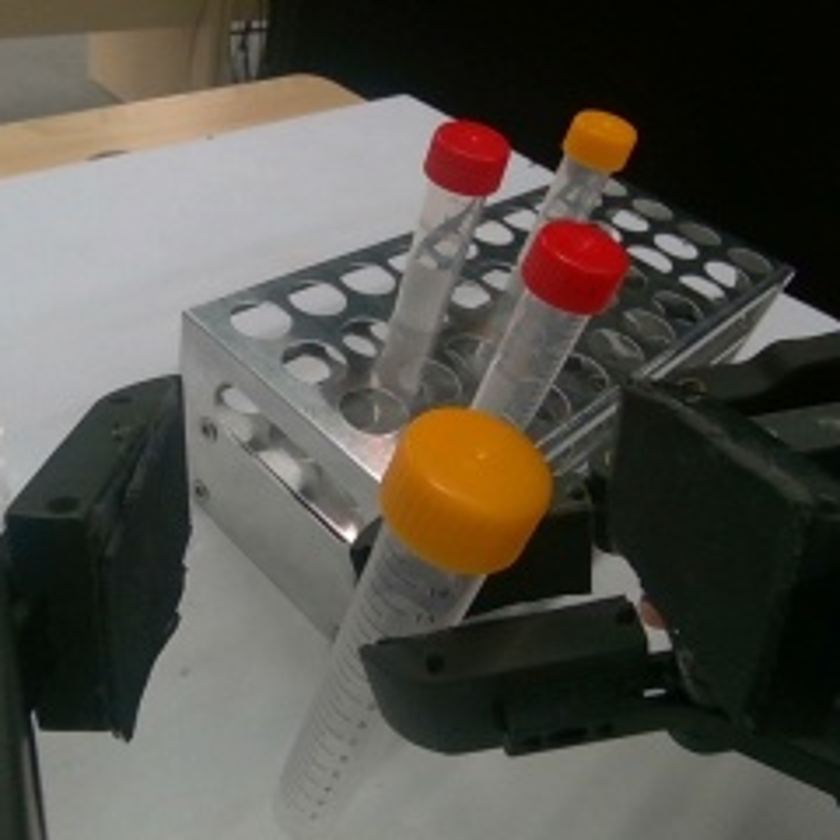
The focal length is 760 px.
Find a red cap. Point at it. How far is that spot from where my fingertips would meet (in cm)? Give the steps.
Where the fingertips would meet: at (386, 470), depth ≈ 11.4 cm
Red cap: at (467, 148), depth ≈ 19.6 cm
Forward = object depth − fingertip depth = 19.6 − 11.4 = 8.2 cm
Right of the fingertips ≈ 2.8 cm
Down from the fingertips ≈ -7.7 cm
Straight-line distance = √(forward² + right² + down²) = √(8.2² + 2.8² + (-7.7)²) = 11.6 cm
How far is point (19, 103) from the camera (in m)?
2.044
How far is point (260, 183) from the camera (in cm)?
45.0
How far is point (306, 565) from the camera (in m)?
0.230
